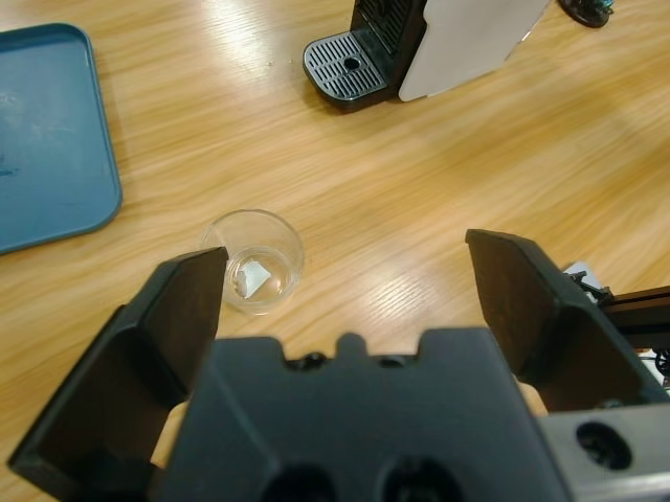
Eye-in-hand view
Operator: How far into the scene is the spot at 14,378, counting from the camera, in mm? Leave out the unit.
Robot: 240
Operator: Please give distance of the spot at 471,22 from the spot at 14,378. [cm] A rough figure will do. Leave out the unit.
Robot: 52
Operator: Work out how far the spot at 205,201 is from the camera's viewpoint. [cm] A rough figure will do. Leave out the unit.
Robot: 31
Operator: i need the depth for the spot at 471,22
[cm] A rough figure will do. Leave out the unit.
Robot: 30
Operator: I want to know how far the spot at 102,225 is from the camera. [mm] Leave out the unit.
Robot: 277
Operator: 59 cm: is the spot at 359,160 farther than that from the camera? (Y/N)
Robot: N
